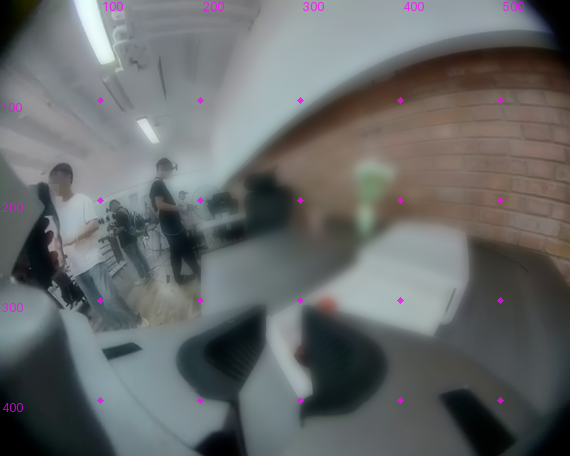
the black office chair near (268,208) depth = 1128 mm
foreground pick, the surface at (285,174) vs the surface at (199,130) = The surface at (285,174)
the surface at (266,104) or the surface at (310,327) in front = The surface at (310,327)
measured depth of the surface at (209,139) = 4018 mm
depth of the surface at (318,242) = 601 mm
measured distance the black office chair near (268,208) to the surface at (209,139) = 4570 mm
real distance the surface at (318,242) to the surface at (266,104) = 1188 mm
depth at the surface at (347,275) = 264 mm
